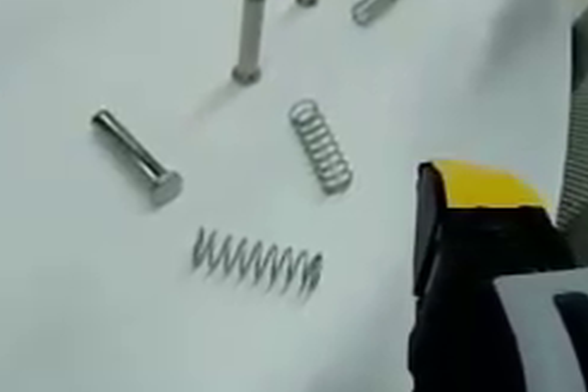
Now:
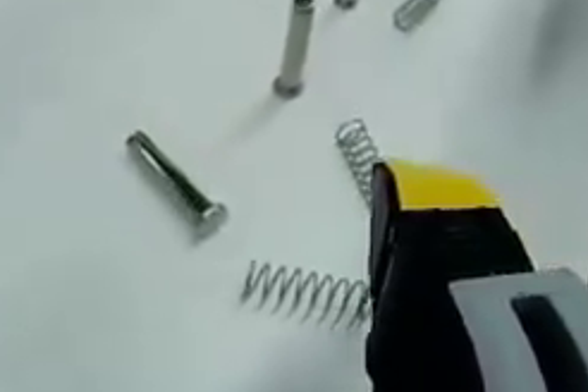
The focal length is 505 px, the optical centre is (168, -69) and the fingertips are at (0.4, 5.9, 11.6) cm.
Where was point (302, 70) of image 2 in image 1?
[258, 57]
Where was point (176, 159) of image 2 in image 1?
[135, 133]
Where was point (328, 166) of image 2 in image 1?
[283, 143]
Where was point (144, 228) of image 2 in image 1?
[104, 198]
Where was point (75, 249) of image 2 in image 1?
[39, 215]
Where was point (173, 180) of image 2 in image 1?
[131, 151]
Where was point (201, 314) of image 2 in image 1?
[156, 278]
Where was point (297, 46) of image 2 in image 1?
[251, 34]
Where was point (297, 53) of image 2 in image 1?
[252, 41]
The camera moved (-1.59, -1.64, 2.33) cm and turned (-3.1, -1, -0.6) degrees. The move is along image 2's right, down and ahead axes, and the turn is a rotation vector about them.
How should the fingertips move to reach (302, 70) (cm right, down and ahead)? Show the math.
Same point in image 1: (258, 57)
Lens distortion: too large to triangulate
Depth ≈ 24.7 cm
Right of the camera ≈ 6.9 cm
Down from the camera ≈ 7.2 cm
Offset = (right, down, depth) − fingertips = (6.9, 7.2, 24.7) − (0.4, 5.9, 11.6) = (6.5, 1.3, 13.1) cm
If I closed now, would that point be between the fingertips? no
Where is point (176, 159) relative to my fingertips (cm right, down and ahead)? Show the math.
Same point in image 1: (135, 133)
Lens distortion: noticeable, but triangulation still works here
With the camera's turn undone = (135, 133) rotated by (3.1, 1, 0.6) degrees = (142, 101)
Shift in y = 101 − 159 = -58 px
Pixels from centre = 101 − (-69) = 170 px
Depth = (focal length × move down − pixels from centre × move ahead) ÷ shift = (505 × (-1.64) − 170 × 2.33) ÷ (-58) = (-828.2 − 396.1) ÷ (-58) = -1224.3 ÷ (-58) = 21.1 cm
Right of the camera ≈ 0.4 cm
Down from the camera ≈ 10.2 cm
Offset = (right, down, depth) − fingertips = (0.4, 10.2, 21.1) − (0.4, 5.9, 11.6) = (0.0, 4.3, 9.5) cm
If I closed now, would that point be between the fingertips? no
